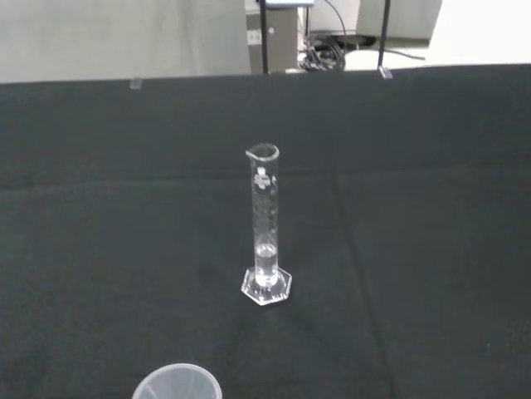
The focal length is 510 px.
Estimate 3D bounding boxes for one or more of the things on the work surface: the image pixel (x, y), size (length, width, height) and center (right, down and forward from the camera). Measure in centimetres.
1. glass graduated cylinder: [265, 189], [2.5, 0.9, 16.8], [0.0, 4.5, 54.7] cm

